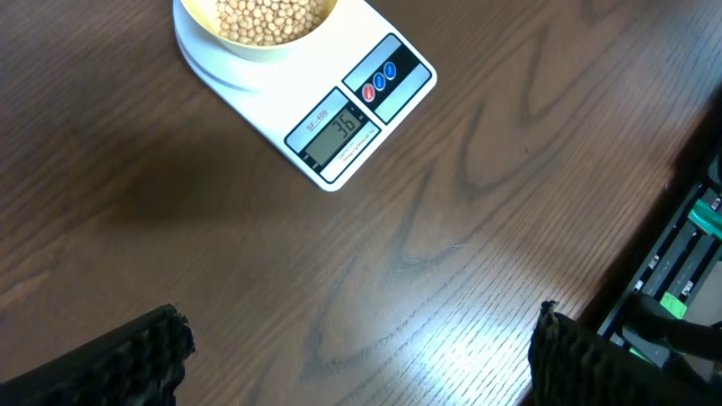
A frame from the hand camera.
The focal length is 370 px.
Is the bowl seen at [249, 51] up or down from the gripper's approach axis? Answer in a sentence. For pointing at the bowl seen at [249, 51], the required vertical shift in the gripper frame is up.
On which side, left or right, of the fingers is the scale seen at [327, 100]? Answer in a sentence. The lateral correction needed for the scale is to the left.
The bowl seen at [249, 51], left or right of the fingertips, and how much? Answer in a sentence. Seen from the wrist camera, the bowl is offset from the fingertips by 8.2 centimeters to the left.
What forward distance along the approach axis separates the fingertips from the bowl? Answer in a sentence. To be level with the bowl, the gripper must still advance 21.3 centimeters.
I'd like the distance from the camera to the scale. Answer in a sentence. From the viewpoint of this photo, the scale is 31.5 centimeters away.
